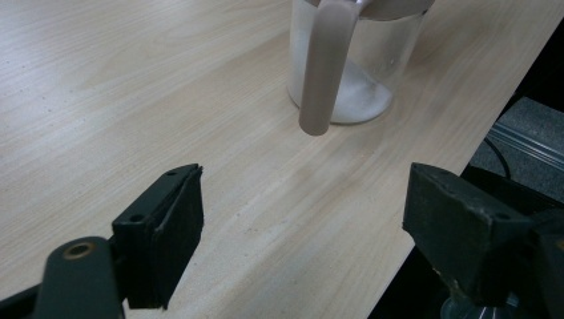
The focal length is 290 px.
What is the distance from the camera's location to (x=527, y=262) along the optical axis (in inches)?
2.44

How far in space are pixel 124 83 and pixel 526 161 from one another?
4.033 feet

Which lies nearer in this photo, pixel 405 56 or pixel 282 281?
pixel 282 281

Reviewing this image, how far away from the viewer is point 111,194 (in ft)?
0.539

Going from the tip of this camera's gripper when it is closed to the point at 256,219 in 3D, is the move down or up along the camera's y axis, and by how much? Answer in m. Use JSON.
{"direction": "down", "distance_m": 0.026}

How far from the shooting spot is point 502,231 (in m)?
0.063

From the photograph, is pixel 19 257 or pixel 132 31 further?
pixel 132 31

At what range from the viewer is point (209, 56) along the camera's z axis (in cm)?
25.0

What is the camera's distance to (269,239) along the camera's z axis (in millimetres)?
152

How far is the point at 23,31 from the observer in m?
0.260

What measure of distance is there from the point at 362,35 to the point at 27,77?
250 millimetres

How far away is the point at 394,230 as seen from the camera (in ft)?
0.518

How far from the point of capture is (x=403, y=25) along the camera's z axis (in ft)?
0.503

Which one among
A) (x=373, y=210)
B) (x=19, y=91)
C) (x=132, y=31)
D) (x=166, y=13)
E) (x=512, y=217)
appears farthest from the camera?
(x=166, y=13)

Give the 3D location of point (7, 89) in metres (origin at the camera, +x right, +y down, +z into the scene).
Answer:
(-0.203, -0.052, 0.212)

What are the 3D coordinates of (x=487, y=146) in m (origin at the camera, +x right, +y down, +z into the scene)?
(0.717, -0.045, 1.001)

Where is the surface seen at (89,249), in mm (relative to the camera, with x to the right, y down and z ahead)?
(-42, 19, 62)

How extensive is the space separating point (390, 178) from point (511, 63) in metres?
0.195

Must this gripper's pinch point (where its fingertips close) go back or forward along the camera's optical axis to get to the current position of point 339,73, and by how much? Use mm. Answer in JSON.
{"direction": "forward", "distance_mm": 25}

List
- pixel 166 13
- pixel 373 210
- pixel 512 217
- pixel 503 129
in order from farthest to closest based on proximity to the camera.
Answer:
pixel 503 129
pixel 166 13
pixel 373 210
pixel 512 217

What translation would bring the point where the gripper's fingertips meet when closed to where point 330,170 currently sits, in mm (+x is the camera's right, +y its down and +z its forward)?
(21, -1, 67)

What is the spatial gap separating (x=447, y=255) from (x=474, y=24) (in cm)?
32.6

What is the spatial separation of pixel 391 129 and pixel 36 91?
26.2cm

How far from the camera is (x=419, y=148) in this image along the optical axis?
0.640ft

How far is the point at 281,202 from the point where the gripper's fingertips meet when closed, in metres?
0.056

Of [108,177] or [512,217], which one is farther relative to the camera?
[108,177]

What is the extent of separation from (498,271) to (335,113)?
0.143 meters
